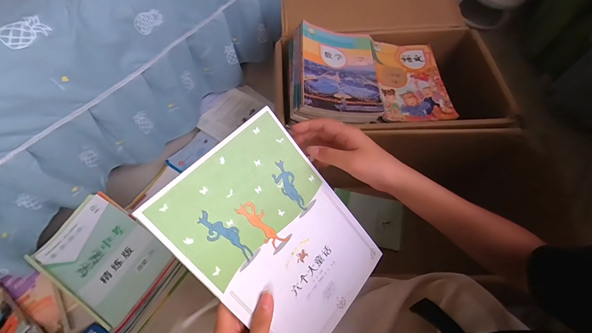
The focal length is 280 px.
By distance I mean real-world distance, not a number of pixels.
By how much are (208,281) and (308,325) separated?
12.6 cm

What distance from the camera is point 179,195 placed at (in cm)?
26.3

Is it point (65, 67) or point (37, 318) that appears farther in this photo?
point (37, 318)

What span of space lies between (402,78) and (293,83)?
29.0 centimetres

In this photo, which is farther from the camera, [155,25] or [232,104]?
[232,104]

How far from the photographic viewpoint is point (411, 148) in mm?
722

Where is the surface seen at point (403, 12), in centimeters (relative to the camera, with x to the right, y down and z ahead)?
(30.2, -43.2, 79.6)

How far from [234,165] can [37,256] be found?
2.427ft

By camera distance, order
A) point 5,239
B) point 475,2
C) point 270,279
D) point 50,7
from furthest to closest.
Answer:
1. point 475,2
2. point 5,239
3. point 50,7
4. point 270,279

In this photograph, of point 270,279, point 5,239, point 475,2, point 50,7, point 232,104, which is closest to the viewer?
point 270,279

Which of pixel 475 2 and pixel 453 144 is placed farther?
pixel 475 2

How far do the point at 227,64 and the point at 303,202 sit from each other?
2.475ft

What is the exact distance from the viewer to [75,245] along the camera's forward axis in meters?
0.709

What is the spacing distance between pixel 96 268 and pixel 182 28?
0.645 meters

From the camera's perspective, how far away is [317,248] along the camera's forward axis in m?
0.328

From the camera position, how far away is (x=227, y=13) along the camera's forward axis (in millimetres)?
860

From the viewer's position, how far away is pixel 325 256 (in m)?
0.330

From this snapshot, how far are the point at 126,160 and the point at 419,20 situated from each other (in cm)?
92.8

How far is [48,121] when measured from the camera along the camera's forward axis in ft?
1.972

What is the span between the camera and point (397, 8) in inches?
31.49

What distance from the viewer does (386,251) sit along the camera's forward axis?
82.2 cm

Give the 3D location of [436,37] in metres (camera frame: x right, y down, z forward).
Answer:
(0.386, -0.352, 0.776)

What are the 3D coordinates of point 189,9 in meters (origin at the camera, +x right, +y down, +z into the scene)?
(-0.279, -0.407, 0.738)
